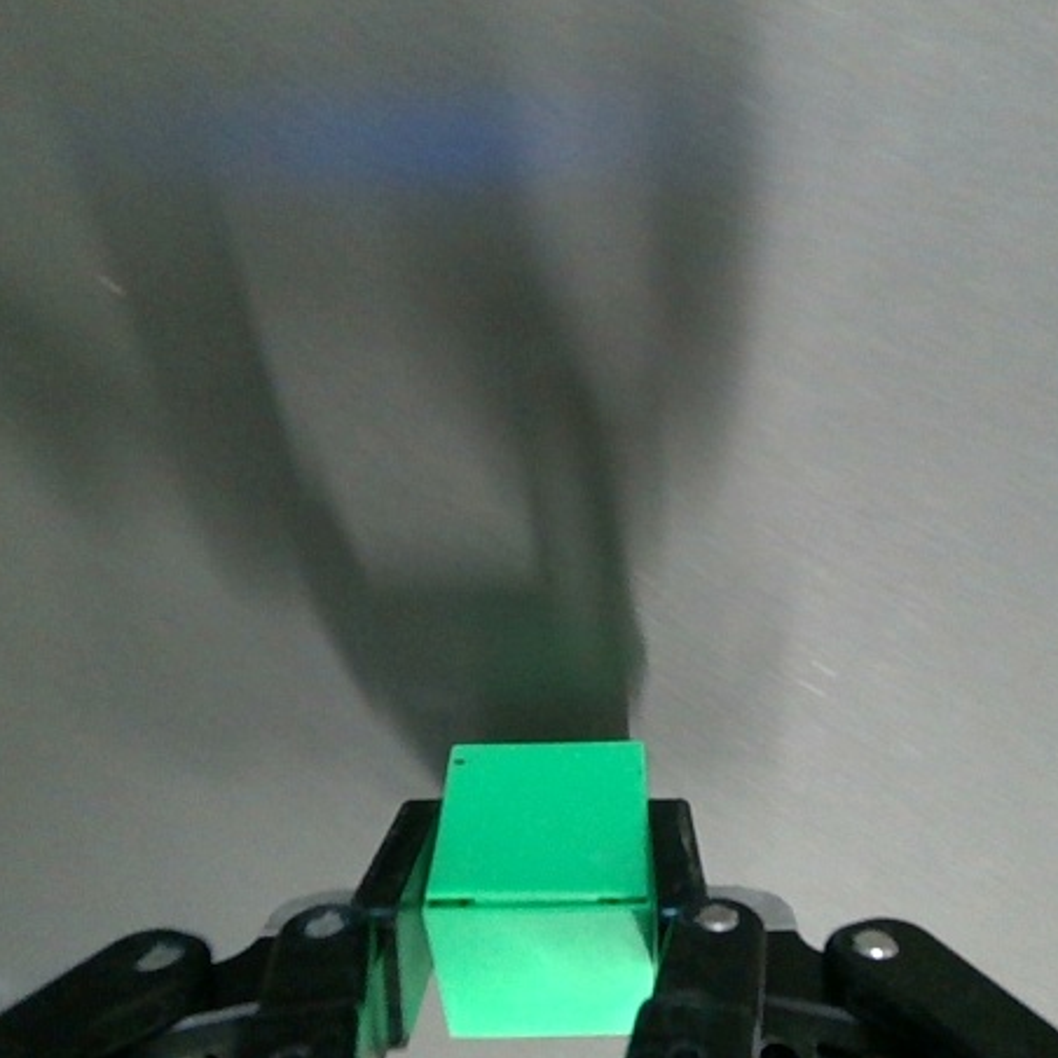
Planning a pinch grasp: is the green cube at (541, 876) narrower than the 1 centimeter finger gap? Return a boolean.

false

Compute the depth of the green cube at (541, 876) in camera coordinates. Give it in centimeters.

13.5

